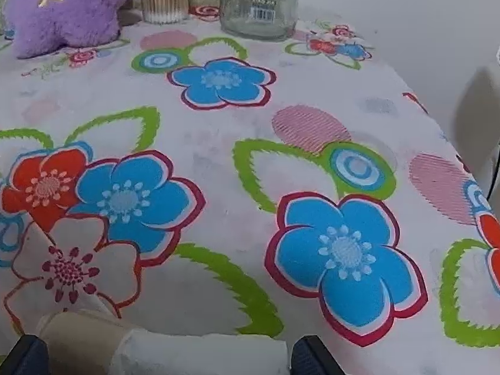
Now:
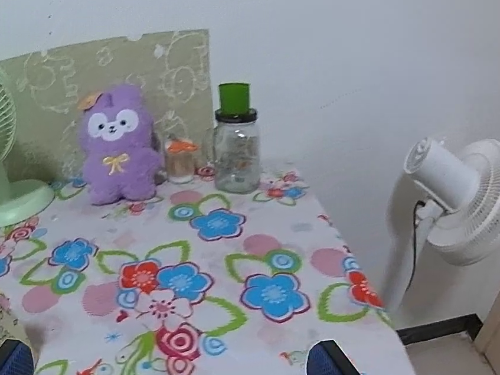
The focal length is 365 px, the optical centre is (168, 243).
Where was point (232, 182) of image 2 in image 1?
[251, 22]
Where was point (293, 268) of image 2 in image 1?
[381, 189]
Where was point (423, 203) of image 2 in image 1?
out of view
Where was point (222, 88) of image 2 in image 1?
out of view
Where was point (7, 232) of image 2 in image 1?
out of view
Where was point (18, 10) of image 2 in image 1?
out of view
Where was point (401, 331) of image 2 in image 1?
hidden
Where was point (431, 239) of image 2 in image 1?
out of view
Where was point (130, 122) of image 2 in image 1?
out of view
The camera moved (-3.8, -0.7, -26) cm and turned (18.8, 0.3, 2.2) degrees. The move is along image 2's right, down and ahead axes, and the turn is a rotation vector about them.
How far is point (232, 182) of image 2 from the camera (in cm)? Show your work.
Match in image 1: (251, 22)
Lens distortion: too large to triangulate
Estimated depth: about 61.9 cm
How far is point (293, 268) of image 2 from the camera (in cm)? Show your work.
Match in image 1: (381, 189)
Lens distortion: too large to triangulate
Estimated depth: about 44.4 cm
